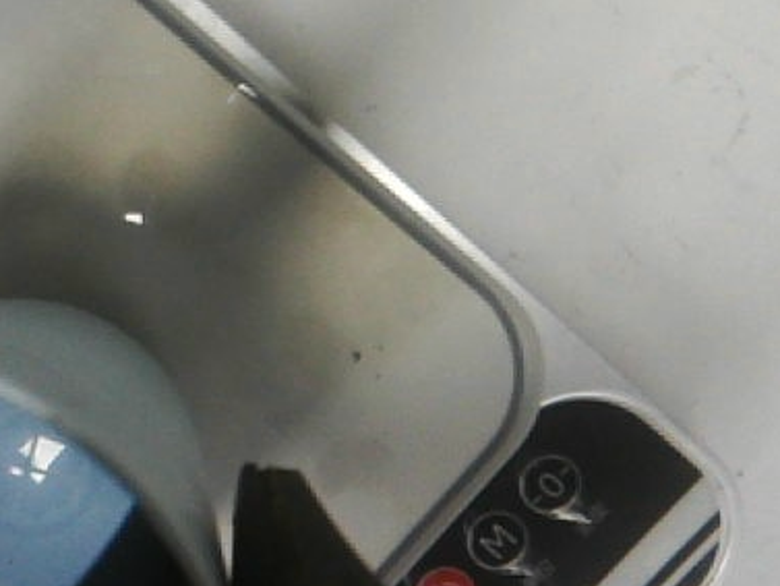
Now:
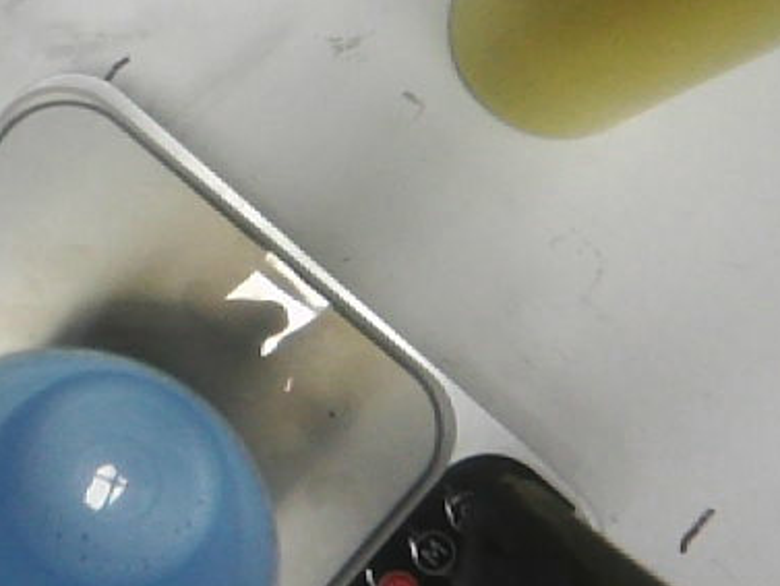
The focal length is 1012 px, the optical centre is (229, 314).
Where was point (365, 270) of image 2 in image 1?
[398, 123]
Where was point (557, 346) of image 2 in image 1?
[675, 232]
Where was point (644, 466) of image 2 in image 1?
out of view
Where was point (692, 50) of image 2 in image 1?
out of view
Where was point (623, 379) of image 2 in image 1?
[767, 278]
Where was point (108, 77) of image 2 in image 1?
out of view
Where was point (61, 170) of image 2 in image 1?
out of view
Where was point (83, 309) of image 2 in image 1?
out of view
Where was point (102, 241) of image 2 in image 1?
out of view
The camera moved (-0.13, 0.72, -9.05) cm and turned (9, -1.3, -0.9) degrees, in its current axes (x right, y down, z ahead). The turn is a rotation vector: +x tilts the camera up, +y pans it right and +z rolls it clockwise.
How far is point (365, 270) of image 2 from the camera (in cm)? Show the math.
Match in image 1: (398, 123)
Lens distortion: small
With the camera's turn undone = (398, 123) rotated by (-9, 1.3, 0.9) degrees = (420, 287)
Disparity in x = 420 - 365 = 55 px
Pixels from centre = 420 - 229 = 191 px
Depth = (focal length · move right - pixels from centre · move ahead) / disparity = (1012 · (-0.13) - 191 · (-9.05)) / 55 = (-131.56 - (-1728.55)) / 55 = 1596.99 / 55 = 29.0 cm
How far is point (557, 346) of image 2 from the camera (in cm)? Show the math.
Match in image 1: (675, 232)
Lens distortion: small
With the camera's turn undone = (675, 232) rotated by (-9, 1.3, 0.9) degrees = (703, 399)
Disparity in x = 703 - 557 = 146 px
Pixels from centre = 703 - 229 = 474 px
Depth = (focal length · move right - pixels from centre · move ahead) / disparity = (1012 · (-0.13) - 474 · (-9.05)) / 146 = (-131.56 - (-4289.7)) / 146 = 4158.14 / 146 = 28.5 cm
